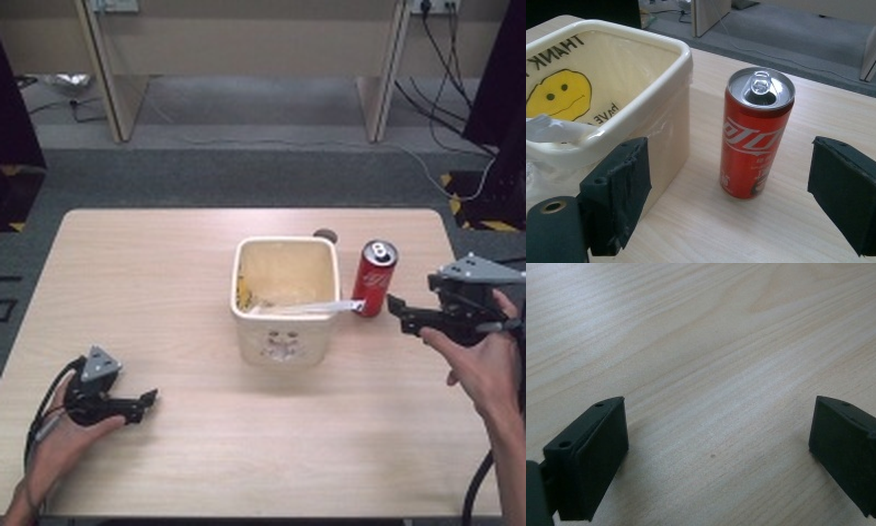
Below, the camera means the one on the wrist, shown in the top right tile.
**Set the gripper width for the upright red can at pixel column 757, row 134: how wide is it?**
5.2 centimetres or so.

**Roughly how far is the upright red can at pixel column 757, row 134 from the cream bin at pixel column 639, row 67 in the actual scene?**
Best guess: 17.0 centimetres.

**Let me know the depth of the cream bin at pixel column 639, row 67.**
Approximately 28.6 centimetres.

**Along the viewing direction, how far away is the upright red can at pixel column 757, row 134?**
19.7 centimetres from the camera.

